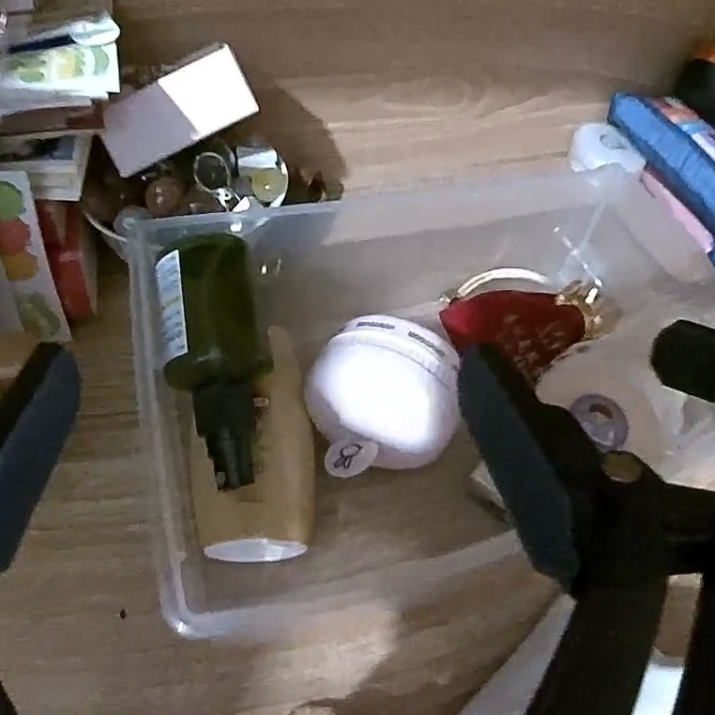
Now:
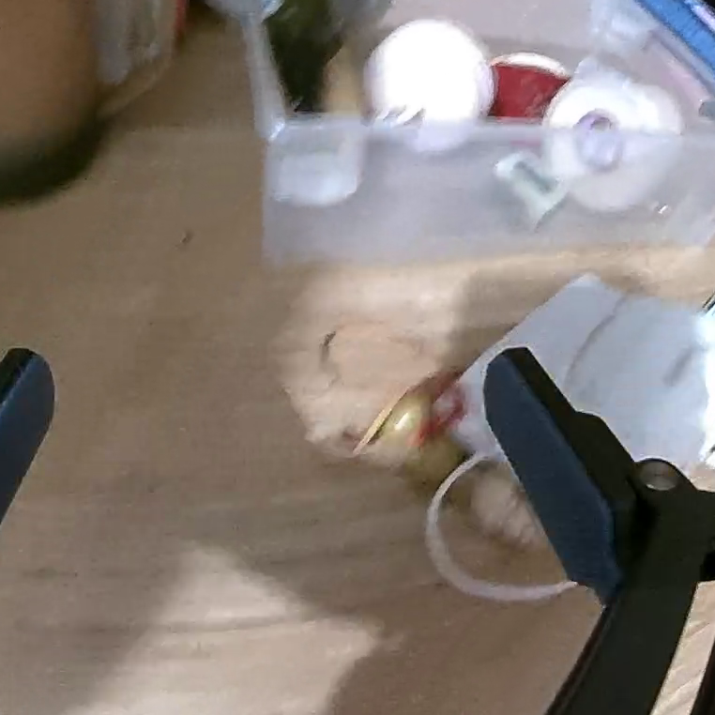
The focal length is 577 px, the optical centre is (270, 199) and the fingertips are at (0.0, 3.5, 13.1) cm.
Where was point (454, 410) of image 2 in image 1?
out of view
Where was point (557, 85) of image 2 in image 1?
[544, 321]
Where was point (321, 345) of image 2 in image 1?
out of view
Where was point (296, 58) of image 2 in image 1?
[215, 408]
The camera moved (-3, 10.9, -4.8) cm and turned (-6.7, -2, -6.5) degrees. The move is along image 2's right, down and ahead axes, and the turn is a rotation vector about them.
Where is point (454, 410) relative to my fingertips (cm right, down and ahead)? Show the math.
Same point in image 1: out of view, so can't triangulate
Depth by eye ≈ 17.0 cm
Right of the camera ≈ 5.9 cm
Down from the camera ≈ 6.8 cm
Offset = (right, down, depth) - fingertips = (5.9, 6.8, 17.0) - (0.0, 3.5, 13.1) = (5.9, 3.3, 3.9) cm
Between the fingers? no
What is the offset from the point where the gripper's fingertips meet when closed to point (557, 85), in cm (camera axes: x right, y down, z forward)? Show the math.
Same point in image 1: (544, 321)
Lens distortion: too large to triangulate
Depth by eye ≈ 30.4 cm
Right of the camera ≈ 16.9 cm
Down from the camera ≈ -6.7 cm
Offset = (right, down, depth) - fingertips = (16.9, -6.7, 30.4) - (0.0, 3.5, 13.1) = (16.9, -10.2, 17.3) cm
Between the fingers? no
